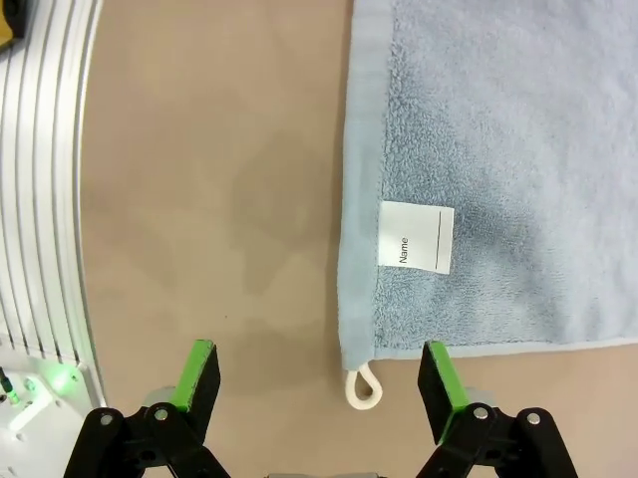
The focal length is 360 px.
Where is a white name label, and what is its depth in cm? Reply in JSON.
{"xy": [418, 238], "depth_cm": 16.5}
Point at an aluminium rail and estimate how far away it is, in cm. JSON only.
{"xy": [45, 179], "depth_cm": 28.4}
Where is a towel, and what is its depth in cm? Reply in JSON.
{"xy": [498, 149], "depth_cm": 15.5}
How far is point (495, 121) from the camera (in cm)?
15.2
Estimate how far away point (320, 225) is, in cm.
16.3
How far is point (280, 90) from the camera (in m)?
0.147
